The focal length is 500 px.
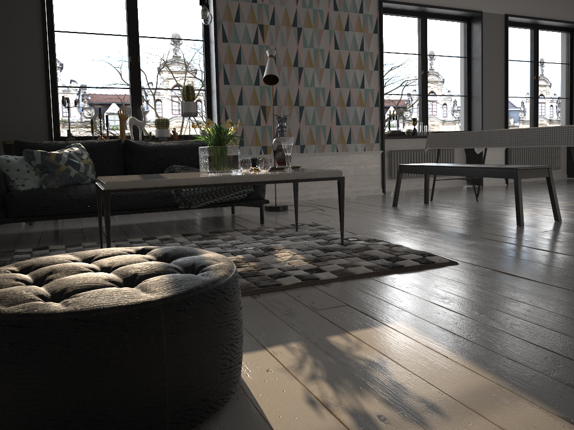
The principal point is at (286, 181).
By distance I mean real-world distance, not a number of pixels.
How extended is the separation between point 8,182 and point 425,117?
5562 millimetres

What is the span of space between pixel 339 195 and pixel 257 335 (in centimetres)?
156

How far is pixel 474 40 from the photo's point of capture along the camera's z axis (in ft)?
24.6

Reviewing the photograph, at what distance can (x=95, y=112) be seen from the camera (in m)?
34.1

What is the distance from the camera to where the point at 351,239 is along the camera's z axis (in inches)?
132

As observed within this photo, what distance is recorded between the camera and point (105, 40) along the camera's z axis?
34.1 m

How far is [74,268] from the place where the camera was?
52.3 inches

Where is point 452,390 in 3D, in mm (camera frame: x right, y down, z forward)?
(438, 556, 1316)

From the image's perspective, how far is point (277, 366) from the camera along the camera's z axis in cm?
149

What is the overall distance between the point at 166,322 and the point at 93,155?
352cm

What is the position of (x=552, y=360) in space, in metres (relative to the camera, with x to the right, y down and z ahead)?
(0.79, 0.54, 1.48)

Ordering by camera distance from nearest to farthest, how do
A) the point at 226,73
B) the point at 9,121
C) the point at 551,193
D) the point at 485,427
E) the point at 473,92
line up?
1. the point at 485,427
2. the point at 551,193
3. the point at 9,121
4. the point at 226,73
5. the point at 473,92

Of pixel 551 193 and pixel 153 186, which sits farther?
pixel 551 193

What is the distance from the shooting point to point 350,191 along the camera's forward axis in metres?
6.61

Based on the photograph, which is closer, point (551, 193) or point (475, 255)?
point (475, 255)

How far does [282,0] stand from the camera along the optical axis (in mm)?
6113

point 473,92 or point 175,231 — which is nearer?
point 175,231

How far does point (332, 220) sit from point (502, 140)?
5.98 ft

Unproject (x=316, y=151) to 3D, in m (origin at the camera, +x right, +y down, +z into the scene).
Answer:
(0.39, -0.38, 6.40)

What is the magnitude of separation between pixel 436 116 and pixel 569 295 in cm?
4611

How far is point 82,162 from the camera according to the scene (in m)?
4.03

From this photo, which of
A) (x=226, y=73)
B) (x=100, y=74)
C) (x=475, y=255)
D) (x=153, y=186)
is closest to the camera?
(x=153, y=186)

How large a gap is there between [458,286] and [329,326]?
2.58ft
